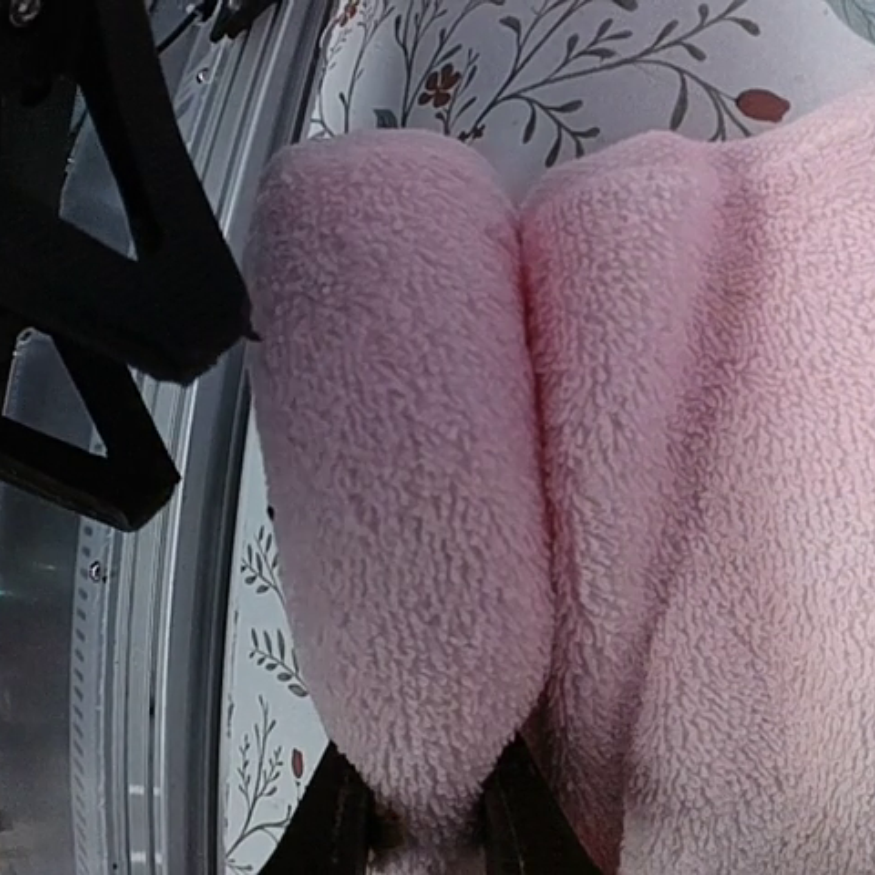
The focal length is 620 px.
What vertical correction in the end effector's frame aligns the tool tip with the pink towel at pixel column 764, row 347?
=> 63 mm up
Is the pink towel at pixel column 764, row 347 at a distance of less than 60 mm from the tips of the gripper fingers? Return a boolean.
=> false
